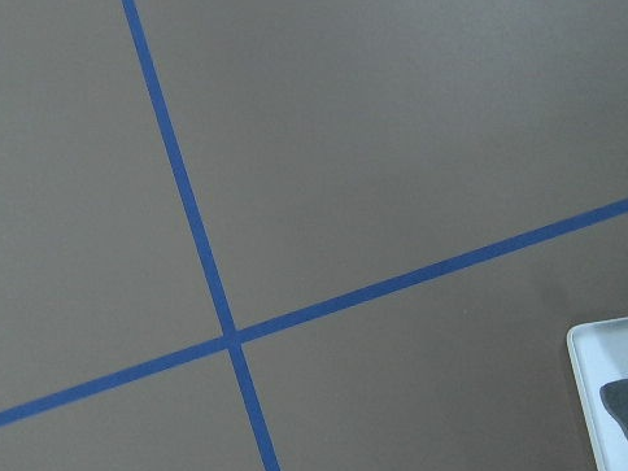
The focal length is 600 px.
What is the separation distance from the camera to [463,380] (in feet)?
1.426

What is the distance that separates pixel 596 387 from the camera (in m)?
0.434

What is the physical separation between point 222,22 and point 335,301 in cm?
24.3

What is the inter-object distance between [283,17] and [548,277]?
288 millimetres

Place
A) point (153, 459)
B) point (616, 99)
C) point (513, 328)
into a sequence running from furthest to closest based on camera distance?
point (616, 99)
point (513, 328)
point (153, 459)

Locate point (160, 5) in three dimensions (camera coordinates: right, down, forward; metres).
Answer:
(-0.126, -0.188, 0.491)

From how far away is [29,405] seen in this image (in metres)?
0.416

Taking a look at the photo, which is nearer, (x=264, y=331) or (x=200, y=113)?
(x=264, y=331)

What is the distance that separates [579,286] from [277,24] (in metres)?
0.308

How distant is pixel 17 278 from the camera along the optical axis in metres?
0.436

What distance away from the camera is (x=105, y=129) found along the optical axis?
466mm

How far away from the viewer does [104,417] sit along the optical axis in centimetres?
41.7

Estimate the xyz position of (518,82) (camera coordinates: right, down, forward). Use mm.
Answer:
(160, -120, 488)

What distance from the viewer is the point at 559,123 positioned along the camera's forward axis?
482mm

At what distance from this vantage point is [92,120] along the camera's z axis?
1.532ft

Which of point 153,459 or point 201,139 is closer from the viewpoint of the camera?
point 153,459

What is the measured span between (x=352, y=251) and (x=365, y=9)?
0.200m

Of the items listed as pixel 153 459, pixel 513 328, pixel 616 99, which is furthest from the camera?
pixel 616 99

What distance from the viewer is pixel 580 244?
0.461m

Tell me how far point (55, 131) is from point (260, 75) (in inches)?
6.57

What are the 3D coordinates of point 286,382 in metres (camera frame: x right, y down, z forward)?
(-0.020, 0.105, 0.429)

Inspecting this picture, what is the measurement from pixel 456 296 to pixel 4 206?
34.6cm

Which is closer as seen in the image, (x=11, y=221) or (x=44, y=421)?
(x=44, y=421)
